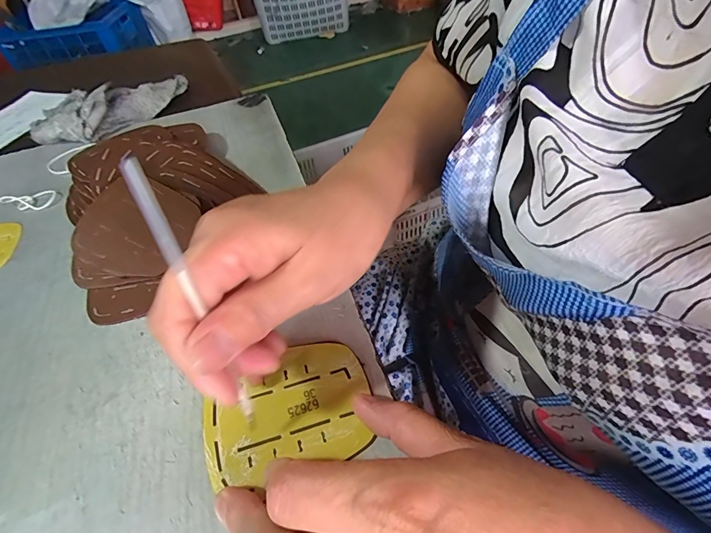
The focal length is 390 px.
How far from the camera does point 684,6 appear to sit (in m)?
0.136

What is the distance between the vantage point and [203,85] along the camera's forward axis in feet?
2.386

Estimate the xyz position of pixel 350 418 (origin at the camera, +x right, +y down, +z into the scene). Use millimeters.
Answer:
(-3, 77, 196)

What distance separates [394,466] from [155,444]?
13.6 centimetres

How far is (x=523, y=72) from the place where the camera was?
192 millimetres

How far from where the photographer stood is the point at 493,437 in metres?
0.264

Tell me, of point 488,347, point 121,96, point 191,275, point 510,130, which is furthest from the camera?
point 121,96

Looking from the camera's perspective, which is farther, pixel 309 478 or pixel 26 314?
pixel 26 314

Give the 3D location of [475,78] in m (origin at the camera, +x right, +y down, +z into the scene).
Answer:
(0.093, -0.146, 0.300)

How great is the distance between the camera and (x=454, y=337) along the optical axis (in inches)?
11.64

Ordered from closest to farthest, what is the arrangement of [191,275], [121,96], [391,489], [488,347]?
[391,489]
[191,275]
[488,347]
[121,96]

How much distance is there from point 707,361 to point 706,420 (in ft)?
0.065

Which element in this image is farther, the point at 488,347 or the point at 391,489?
the point at 488,347

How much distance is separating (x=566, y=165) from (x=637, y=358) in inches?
3.19

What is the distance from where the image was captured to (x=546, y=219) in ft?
0.564

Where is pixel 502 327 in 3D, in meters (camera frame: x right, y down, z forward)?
(0.096, 0.040, 0.253)

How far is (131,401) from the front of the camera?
21.7cm

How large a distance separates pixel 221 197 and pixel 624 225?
261 mm

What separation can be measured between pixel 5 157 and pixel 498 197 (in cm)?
48.8

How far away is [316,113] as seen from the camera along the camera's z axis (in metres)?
2.044

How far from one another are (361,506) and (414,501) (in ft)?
0.058

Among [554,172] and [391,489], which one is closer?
[391,489]

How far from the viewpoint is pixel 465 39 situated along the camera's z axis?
28.4 cm
